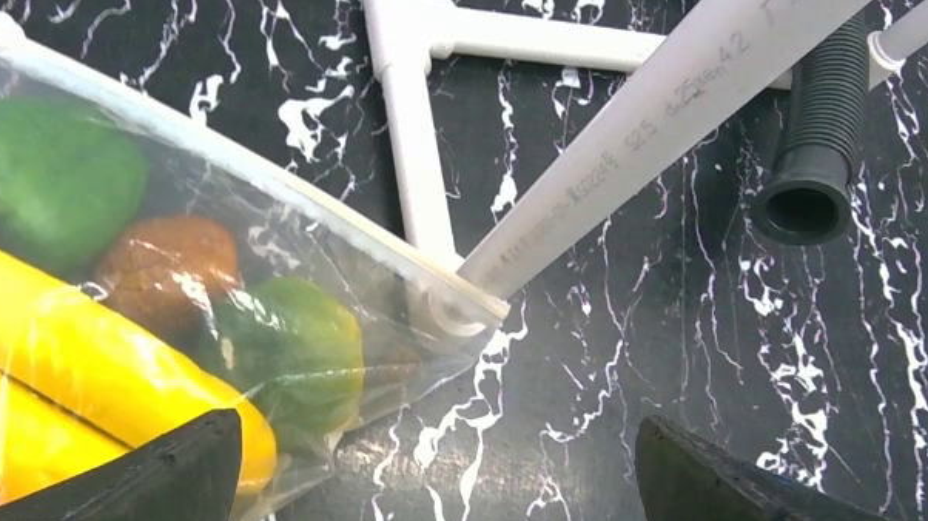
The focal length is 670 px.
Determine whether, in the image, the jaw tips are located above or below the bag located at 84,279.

Below.

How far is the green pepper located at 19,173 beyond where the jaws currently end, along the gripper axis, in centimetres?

Roughly 12 cm.

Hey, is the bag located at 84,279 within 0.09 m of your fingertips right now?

No.

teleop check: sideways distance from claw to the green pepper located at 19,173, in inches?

6 in left.

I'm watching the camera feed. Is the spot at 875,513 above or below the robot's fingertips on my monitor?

Below.

